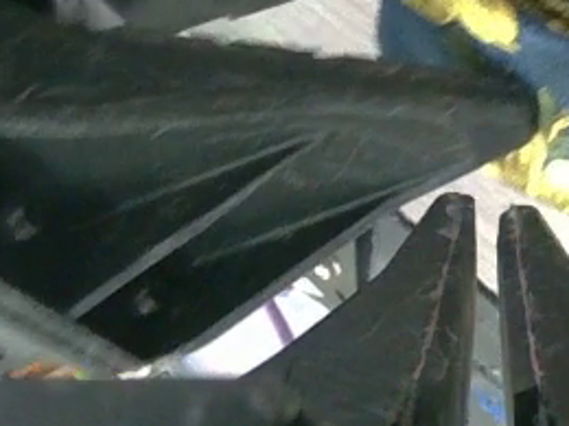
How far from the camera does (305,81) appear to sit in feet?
0.463

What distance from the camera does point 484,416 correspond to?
1.199 feet

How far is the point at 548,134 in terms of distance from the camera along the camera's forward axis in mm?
150

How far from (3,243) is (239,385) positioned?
117 millimetres

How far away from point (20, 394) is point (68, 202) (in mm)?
122

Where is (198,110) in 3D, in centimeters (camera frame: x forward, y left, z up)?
(13.7, 1.1, 1.4)

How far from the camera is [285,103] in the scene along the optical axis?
0.141m

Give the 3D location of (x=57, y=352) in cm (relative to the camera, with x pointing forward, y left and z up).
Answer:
(16.7, 3.5, -2.2)

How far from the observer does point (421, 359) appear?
8.5cm

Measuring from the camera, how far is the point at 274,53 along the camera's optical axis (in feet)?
0.470

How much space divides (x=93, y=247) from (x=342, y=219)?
4.1 cm

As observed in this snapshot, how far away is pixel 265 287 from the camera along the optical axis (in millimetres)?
174

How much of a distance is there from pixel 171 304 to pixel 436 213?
2.39 inches

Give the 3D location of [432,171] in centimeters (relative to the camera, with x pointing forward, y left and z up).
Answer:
(16.2, -2.5, 0.7)

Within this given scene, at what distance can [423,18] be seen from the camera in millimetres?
155

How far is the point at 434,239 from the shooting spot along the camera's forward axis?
0.119 m
